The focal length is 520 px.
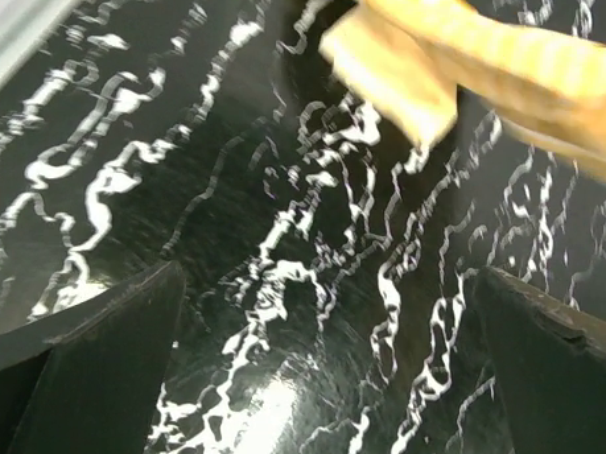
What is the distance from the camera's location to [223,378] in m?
0.361

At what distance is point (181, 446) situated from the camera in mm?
347

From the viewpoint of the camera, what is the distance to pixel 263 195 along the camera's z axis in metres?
0.393

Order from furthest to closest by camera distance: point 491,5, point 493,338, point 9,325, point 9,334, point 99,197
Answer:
point 491,5 → point 99,197 → point 9,325 → point 493,338 → point 9,334

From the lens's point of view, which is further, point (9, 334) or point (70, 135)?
point (70, 135)

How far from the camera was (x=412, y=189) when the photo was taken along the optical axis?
1.402 ft

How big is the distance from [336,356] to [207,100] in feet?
0.711

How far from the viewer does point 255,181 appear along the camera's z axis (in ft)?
1.293

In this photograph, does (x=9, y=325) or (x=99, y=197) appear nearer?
(x=9, y=325)

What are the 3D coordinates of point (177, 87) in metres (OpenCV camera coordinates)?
(-0.095, -0.106, 0.393)

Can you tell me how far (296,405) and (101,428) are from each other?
11.20 inches

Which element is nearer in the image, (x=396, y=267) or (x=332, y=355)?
(x=332, y=355)

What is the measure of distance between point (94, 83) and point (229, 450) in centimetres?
27.5

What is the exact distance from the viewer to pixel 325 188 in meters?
0.408

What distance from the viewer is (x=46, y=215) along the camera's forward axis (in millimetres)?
352

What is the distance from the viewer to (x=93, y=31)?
38.4 centimetres

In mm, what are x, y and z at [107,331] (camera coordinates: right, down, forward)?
(-38, 20, 103)

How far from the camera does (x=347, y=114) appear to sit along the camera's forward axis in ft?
1.396

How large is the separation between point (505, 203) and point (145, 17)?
1.104ft

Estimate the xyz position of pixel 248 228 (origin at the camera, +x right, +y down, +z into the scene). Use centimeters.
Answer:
(-4.0, 0.1, 38.6)

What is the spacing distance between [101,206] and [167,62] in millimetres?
121

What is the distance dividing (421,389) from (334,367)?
0.240ft

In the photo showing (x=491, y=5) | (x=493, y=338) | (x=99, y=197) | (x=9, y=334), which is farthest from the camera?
(x=491, y=5)
